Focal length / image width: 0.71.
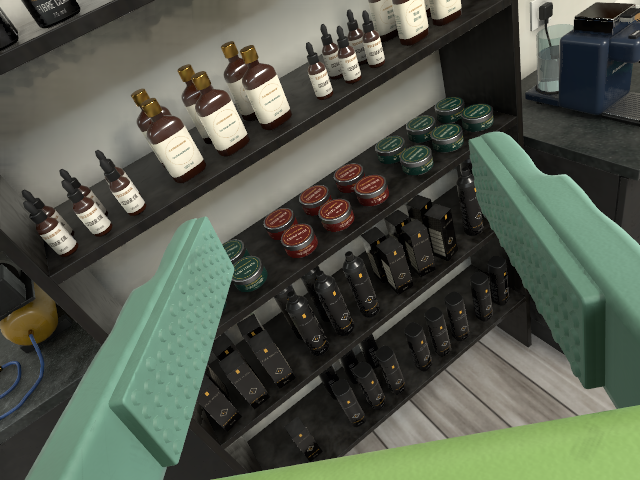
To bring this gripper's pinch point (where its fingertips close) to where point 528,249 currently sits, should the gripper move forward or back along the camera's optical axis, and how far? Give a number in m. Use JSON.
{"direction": "back", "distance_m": 0.051}

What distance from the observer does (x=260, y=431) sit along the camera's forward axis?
4.851ft

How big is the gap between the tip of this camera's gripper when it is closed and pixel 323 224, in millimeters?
864

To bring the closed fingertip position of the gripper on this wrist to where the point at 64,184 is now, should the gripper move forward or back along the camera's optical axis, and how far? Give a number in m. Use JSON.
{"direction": "forward", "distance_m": 0.534}

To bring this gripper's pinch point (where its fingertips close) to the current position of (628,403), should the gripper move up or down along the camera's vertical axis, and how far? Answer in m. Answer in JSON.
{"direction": "down", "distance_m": 0.037}

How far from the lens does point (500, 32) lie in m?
1.01

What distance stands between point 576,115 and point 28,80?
4.067 feet

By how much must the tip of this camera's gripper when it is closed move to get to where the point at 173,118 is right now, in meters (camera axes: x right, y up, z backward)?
(-0.240, 0.182, -0.586)

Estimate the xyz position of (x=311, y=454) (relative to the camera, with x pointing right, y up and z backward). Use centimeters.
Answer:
(-2.5, -62.5, -133.9)

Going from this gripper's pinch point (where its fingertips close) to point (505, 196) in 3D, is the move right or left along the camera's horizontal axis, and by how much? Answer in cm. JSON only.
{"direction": "right", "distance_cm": 3.5}

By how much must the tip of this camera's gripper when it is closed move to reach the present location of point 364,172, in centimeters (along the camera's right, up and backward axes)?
(10.4, 15.6, -99.4)

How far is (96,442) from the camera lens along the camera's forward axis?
3.19 inches

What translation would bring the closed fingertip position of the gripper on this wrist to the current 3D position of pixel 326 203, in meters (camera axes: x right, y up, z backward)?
(0.008, 0.070, -0.883)

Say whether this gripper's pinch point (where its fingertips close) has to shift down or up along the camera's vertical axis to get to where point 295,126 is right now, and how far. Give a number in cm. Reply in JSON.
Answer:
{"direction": "up", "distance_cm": 18.7}

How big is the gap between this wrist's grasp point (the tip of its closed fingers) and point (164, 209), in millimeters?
650

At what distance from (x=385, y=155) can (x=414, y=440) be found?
104.3 centimetres

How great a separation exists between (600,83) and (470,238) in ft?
1.58

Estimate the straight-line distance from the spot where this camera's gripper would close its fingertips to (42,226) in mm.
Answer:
682

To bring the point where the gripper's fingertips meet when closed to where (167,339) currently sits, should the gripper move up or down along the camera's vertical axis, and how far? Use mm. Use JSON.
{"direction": "down", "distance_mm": 34}

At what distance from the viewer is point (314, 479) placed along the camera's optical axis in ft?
0.15
